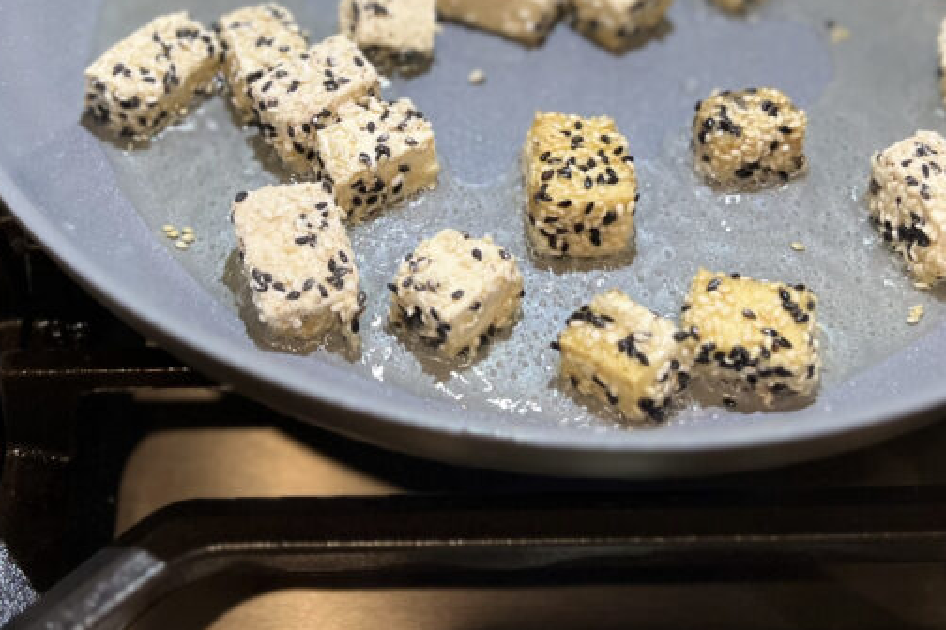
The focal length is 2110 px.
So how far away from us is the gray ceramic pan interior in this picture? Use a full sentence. Seen from the camera, the gray ceramic pan interior lies at a depth of 50 cm.
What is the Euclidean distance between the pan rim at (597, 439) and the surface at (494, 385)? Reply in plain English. Straight-line distance, the pan rim at (597, 439) to the surface at (494, 385): 5 cm.
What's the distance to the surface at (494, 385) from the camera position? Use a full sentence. In camera coordinates, the surface at (494, 385) has a depth of 43 cm.
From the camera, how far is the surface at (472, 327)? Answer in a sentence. The camera's distance to the surface at (472, 327) comes out to 43 cm.
